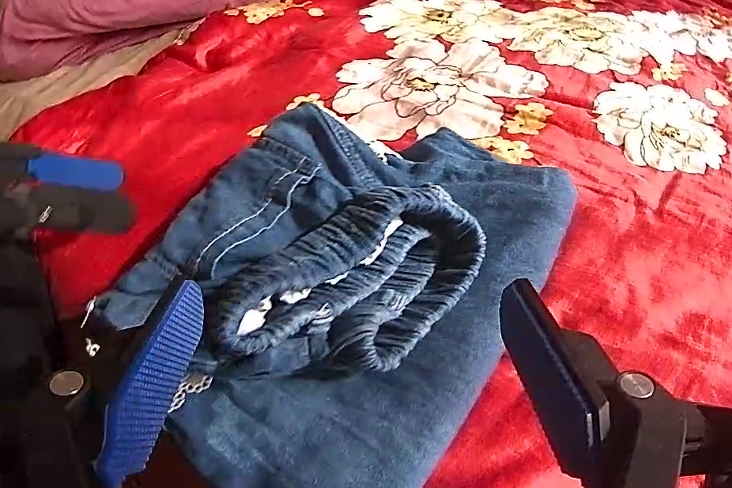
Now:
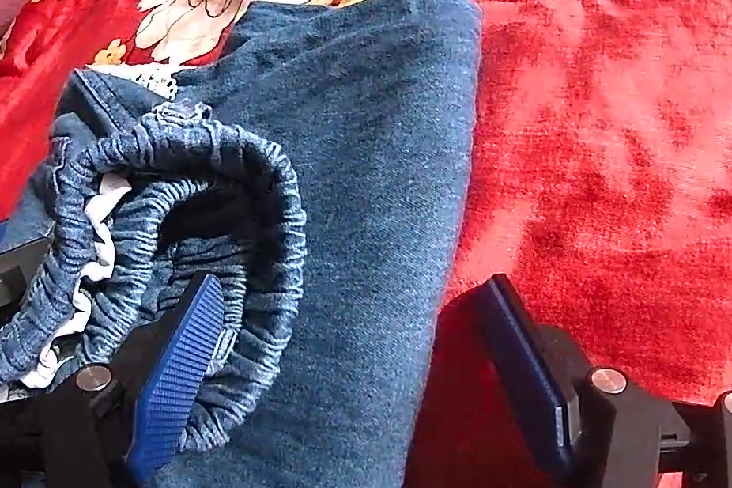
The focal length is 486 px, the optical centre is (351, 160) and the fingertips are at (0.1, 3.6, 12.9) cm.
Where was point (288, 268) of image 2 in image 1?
[457, 289]
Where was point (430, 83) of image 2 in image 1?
[542, 228]
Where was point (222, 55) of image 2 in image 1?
[415, 155]
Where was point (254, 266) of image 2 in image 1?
[429, 283]
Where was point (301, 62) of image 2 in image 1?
[471, 186]
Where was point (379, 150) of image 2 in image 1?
[505, 252]
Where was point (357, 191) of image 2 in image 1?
[489, 268]
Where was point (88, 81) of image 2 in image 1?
[331, 125]
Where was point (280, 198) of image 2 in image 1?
[472, 258]
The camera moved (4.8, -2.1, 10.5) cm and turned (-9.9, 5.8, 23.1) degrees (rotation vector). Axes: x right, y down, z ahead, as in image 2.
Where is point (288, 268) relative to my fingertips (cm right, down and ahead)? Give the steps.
Match in image 1: (457, 289)
Lens distortion: too large to triangulate
Estimated depth: about 11.0 cm
Right of the camera = (x - centre x) * depth / focal length = (288 - 351) * 11.0 / 486 = -1.4 cm
Down from the camera = (y - centre y) * depth / focal length = (268 - 160) * 11.0 / 486 = 2.4 cm
Offset = (right, down, depth) - fingertips = (-1.4, 2.4, 11.0) - (0.1, 3.6, 12.9) = (-1.5, -1.2, -1.9) cm
Would closing now pinch that exact spot? maybe
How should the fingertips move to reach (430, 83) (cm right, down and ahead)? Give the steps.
Match in image 1: (542, 228)
Lens distortion: too large to triangulate
Estimated depth: about 13.2 cm
Right of the camera = (x - centre x) * depth / focal length = (430 - 351) * 13.2 / 486 = 2.1 cm
Down from the camera = (y - centre y) * depth / focal length = (83 - 160) * 13.2 / 486 = -2.1 cm
Offset = (right, down, depth) - fingertips = (2.1, -2.1, 13.2) - (0.1, 3.6, 12.9) = (2.0, -5.7, 0.3) cm
Would closing now pinch that exact spot? no
